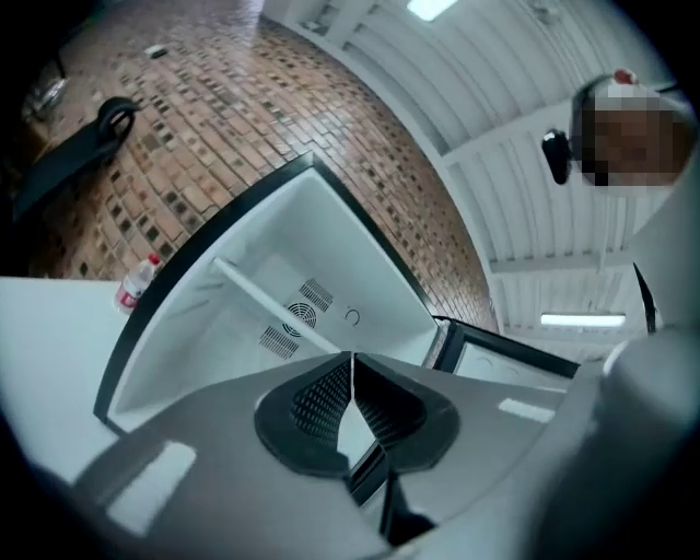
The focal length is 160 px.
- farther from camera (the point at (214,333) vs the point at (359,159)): the point at (359,159)
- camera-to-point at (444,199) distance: 106.7 centimeters
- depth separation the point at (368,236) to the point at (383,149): 55.2 centimeters
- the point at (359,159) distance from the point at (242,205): 73.8 centimeters
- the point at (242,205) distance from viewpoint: 14.1 centimeters
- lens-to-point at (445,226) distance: 103.7 centimeters
